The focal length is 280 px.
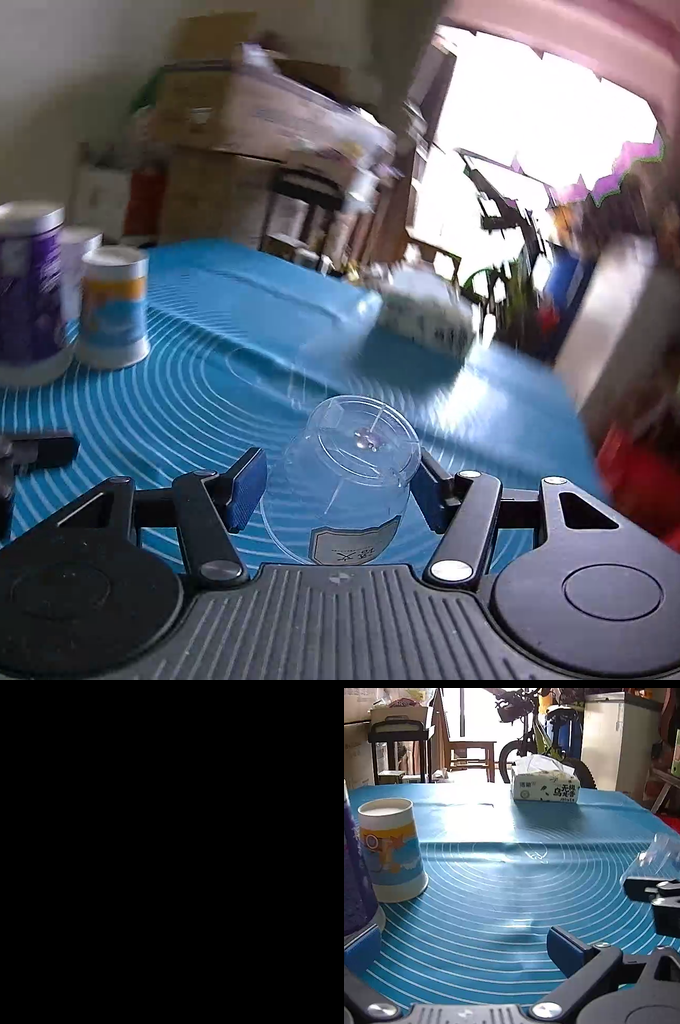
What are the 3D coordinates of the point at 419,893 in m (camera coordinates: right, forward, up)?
(-0.088, 0.257, -0.036)

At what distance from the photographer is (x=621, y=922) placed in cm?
24.5

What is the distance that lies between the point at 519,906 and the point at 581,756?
195.6 cm

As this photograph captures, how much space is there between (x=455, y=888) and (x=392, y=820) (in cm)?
9.4

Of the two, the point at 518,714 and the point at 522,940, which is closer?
the point at 522,940

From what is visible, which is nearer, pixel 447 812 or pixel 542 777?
pixel 447 812

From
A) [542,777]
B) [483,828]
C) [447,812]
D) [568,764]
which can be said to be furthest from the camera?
[568,764]

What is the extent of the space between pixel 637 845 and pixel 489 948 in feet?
0.977

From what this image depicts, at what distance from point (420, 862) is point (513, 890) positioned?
3.74 inches

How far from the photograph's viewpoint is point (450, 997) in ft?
0.533

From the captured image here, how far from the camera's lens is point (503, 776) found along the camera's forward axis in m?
1.852

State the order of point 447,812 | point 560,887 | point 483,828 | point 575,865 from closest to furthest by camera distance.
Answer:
point 560,887, point 575,865, point 483,828, point 447,812

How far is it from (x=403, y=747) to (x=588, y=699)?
1291mm

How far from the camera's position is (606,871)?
1.066ft

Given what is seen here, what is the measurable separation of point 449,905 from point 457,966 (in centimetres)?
7.1

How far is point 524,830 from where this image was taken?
415 millimetres

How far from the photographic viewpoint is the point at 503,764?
1797 millimetres

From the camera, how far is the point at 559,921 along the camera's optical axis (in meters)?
0.242

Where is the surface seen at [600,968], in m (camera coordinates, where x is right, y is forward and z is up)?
(0.030, 0.083, -0.035)

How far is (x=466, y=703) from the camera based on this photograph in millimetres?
2712

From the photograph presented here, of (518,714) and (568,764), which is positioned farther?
(518,714)

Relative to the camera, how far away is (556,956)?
0.133 m

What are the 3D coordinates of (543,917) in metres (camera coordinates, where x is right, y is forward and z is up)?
(0.029, 0.245, -0.054)
